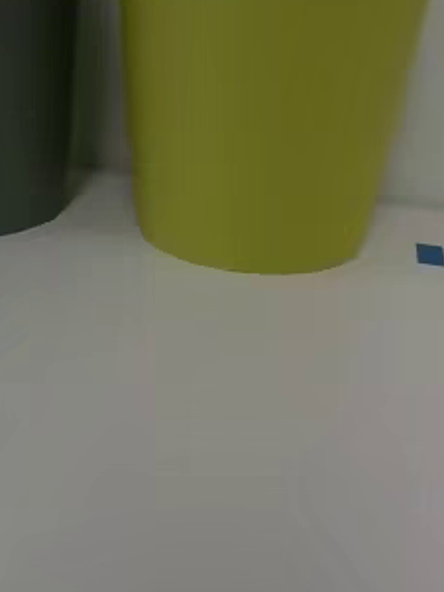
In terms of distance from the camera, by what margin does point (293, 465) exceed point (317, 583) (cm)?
5.9 cm
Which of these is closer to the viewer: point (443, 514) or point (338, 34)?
point (443, 514)
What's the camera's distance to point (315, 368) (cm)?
38.1 cm
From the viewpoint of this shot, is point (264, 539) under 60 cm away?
yes
